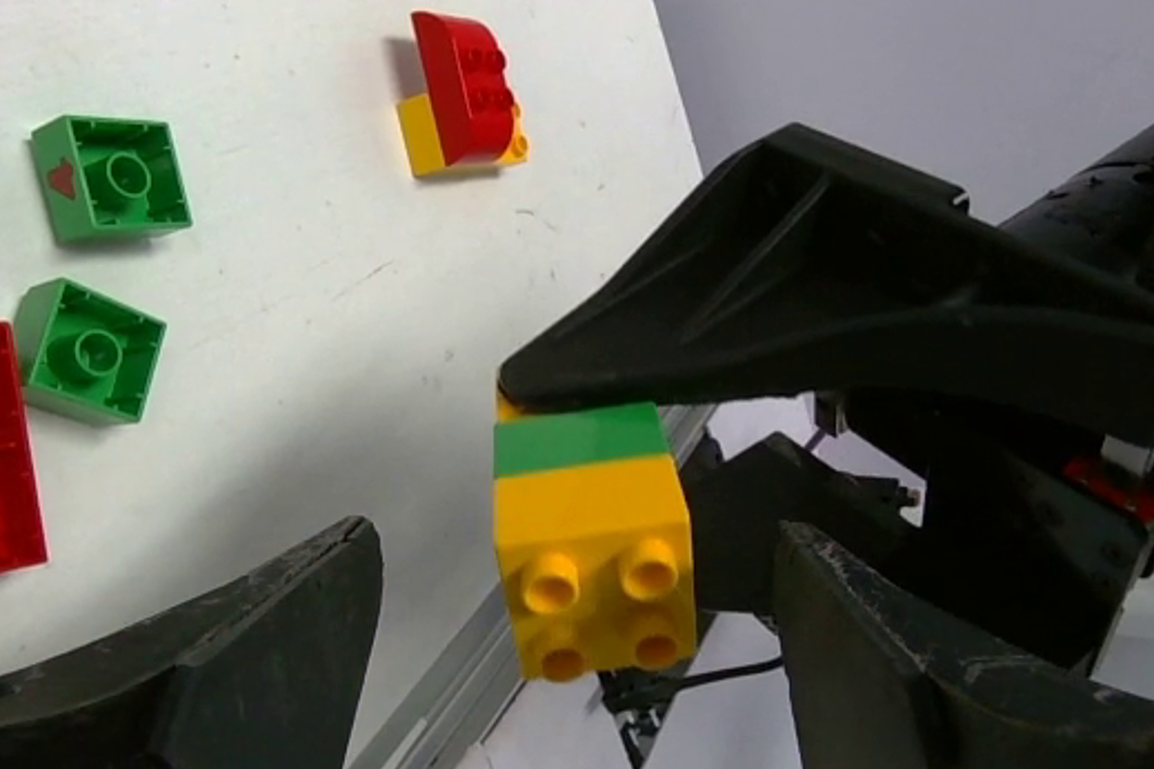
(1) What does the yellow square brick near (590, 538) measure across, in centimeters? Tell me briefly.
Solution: The width of the yellow square brick near (590, 538) is 3.1 centimeters.
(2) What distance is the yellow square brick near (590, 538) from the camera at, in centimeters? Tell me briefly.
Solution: In camera coordinates, the yellow square brick near (590, 538) has a depth of 14.1 centimeters.
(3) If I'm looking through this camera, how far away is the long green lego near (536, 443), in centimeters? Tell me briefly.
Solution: The long green lego near (536, 443) appears at a camera distance of 16.1 centimeters.
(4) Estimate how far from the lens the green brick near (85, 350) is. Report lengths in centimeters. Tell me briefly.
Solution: Measured from the camera, the green brick near (85, 350) is 25.0 centimeters away.
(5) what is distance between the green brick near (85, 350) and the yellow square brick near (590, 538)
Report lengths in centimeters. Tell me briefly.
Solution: Straight-line distance, the green brick near (85, 350) to the yellow square brick near (590, 538): 18.9 centimeters.
